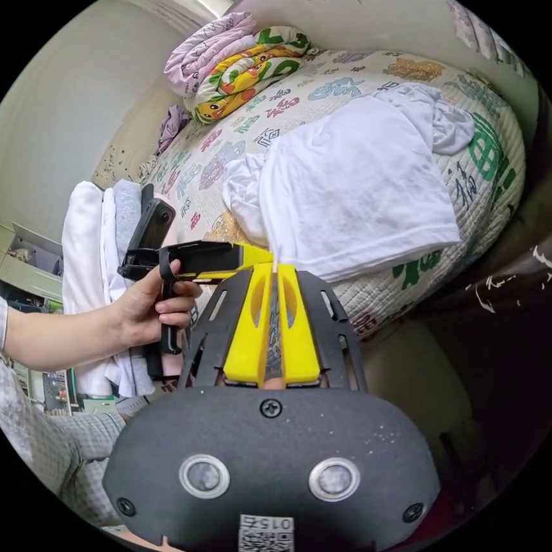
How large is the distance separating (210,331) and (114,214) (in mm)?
319

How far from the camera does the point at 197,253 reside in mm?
160

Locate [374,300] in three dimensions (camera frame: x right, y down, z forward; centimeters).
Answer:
(13.2, 3.3, 22.1)

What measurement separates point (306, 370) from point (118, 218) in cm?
35.6

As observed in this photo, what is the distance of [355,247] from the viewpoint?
0.199 m

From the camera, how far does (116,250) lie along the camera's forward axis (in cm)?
22.1

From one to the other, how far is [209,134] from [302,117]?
0.536m

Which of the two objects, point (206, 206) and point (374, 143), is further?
point (206, 206)

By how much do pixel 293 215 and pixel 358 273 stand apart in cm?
11.6

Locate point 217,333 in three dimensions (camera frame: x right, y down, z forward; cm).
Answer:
(-2.5, 2.5, 7.3)

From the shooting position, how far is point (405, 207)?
0.560 ft

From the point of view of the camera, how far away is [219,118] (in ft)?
2.036

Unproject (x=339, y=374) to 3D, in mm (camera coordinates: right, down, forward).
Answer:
(24, 37, 59)

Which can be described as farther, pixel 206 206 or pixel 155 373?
pixel 206 206

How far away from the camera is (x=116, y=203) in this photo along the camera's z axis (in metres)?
0.231

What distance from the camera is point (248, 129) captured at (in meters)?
0.442

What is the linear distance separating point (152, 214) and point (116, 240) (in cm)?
11.5

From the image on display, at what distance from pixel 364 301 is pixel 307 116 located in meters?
0.423

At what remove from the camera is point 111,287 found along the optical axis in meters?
0.214

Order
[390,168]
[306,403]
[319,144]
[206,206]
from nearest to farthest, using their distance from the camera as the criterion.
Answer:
[306,403], [390,168], [319,144], [206,206]

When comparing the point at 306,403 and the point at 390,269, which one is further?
the point at 390,269

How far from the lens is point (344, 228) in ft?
0.671

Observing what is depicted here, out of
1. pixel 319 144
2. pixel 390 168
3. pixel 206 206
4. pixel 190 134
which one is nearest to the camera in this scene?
pixel 390 168
